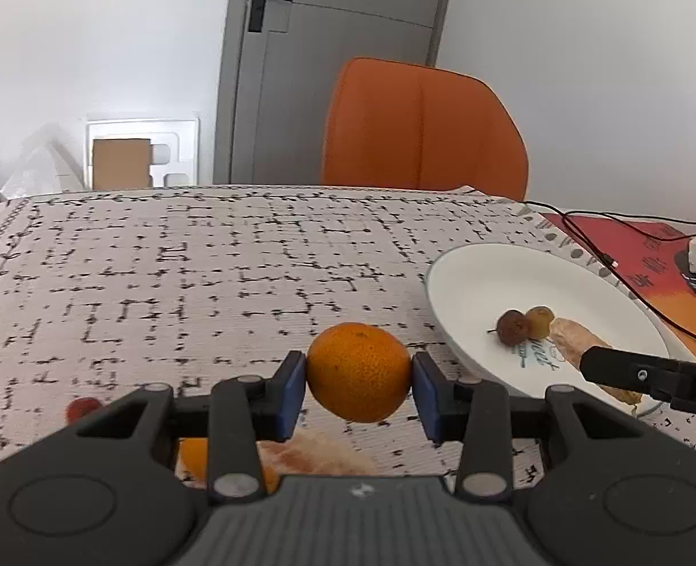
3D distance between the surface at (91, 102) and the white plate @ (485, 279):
160.1 cm.
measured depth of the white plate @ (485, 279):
33.9 cm.
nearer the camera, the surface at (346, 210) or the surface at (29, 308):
The surface at (29, 308).
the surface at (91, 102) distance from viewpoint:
129.1 cm.
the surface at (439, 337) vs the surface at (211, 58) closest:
The surface at (439, 337).
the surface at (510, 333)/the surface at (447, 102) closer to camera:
The surface at (510, 333).
